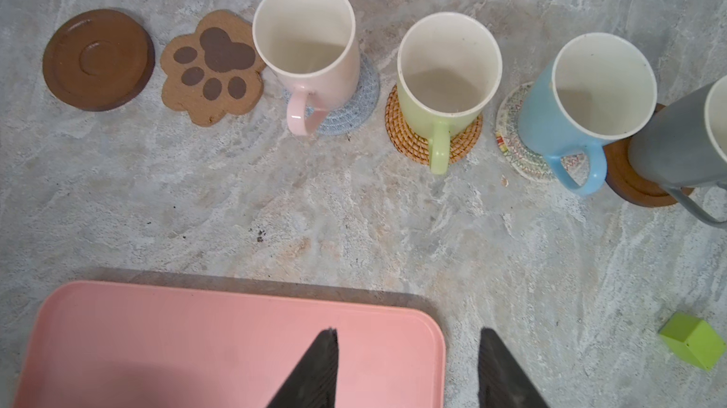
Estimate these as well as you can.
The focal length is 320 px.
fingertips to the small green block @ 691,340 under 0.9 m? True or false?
true
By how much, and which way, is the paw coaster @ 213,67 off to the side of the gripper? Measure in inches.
left 8.7 in
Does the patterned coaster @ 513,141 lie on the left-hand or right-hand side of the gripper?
right
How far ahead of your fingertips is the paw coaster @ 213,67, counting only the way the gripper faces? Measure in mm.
309 mm
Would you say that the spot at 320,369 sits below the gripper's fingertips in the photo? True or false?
true
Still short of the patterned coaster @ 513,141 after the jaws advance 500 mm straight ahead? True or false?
false
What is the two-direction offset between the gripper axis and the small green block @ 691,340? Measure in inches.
right 10.4 in, then down 7.1 in
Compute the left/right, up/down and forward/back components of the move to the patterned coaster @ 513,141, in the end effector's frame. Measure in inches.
right 4.6 in, then down 2.0 in, then forward 10.2 in
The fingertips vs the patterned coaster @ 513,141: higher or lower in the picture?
lower
